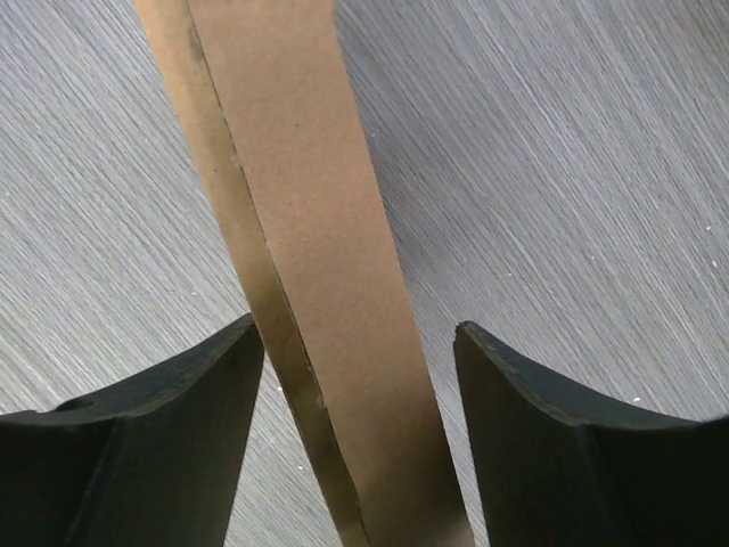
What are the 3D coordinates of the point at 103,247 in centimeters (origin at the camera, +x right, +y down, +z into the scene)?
(-13.7, -1.3, 23.0)

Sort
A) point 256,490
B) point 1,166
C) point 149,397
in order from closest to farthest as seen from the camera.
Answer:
point 149,397 → point 1,166 → point 256,490

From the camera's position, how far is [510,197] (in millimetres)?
242

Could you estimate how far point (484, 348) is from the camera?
114 mm

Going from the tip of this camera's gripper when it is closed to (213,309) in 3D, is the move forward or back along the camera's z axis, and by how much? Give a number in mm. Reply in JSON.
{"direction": "forward", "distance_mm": 89}

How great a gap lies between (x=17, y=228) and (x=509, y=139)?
0.852ft

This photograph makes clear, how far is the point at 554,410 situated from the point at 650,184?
0.744ft

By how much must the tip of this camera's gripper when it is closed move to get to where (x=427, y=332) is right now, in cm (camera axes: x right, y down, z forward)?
(3.7, 1.5, 10.0)

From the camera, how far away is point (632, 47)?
0.235 metres

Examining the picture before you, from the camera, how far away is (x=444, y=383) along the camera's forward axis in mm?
255

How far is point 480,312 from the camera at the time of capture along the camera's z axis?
250mm

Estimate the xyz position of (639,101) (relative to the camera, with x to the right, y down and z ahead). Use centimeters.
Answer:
(14.8, -9.3, 24.0)

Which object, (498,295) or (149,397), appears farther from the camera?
(498,295)

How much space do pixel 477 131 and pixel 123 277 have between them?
202 mm

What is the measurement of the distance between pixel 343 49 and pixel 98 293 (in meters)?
0.179

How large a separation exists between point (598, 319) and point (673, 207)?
7.5 cm

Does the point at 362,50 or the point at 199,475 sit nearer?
the point at 199,475

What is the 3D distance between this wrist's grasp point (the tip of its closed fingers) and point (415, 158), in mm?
120

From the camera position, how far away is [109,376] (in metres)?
0.240

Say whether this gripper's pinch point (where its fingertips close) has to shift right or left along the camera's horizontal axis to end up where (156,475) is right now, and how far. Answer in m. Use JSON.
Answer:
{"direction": "left", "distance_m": 0.032}

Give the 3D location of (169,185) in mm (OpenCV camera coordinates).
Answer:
(-101, -45, 228)

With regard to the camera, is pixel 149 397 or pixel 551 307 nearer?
pixel 149 397

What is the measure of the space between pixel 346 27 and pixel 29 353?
23.8 cm

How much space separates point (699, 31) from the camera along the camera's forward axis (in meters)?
0.237

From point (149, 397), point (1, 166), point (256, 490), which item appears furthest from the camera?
point (256, 490)

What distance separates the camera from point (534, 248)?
0.247m

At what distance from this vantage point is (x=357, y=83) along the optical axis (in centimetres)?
22.8
